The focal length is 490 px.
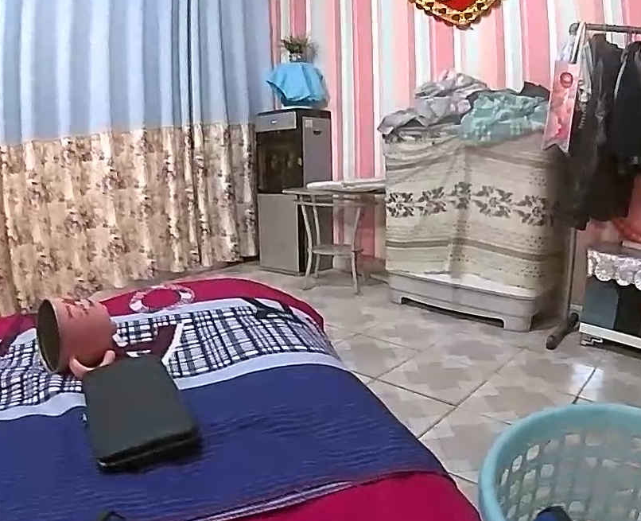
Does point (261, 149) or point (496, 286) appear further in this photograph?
point (261, 149)

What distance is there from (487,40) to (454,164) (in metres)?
0.845

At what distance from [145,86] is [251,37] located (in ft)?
2.831

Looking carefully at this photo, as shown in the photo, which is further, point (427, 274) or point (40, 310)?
point (427, 274)

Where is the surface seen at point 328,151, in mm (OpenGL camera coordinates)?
(50, 687, -3027)

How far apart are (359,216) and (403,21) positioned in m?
1.195

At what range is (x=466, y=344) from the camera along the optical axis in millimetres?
1835

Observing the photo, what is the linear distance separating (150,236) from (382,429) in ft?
8.842

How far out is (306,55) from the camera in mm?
2997

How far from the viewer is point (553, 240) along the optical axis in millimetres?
1936

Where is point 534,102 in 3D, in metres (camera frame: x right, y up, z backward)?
(0.878, 0.707, -1.865)

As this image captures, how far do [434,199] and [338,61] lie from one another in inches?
52.39

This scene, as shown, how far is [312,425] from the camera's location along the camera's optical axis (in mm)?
347

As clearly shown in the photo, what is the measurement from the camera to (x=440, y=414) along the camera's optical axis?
1314mm

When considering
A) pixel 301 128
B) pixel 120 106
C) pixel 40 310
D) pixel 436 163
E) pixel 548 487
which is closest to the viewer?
pixel 548 487

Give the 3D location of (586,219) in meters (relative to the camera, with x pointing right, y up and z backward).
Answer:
(0.979, 0.197, -1.640)

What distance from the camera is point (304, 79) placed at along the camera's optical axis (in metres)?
2.898

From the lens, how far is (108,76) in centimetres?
245.3

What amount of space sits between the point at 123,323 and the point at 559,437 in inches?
18.85

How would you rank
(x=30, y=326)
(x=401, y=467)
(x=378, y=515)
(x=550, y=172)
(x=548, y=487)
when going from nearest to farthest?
(x=378, y=515) → (x=401, y=467) → (x=548, y=487) → (x=30, y=326) → (x=550, y=172)

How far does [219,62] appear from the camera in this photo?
2.919 meters

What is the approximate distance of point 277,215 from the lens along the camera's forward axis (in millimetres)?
3030
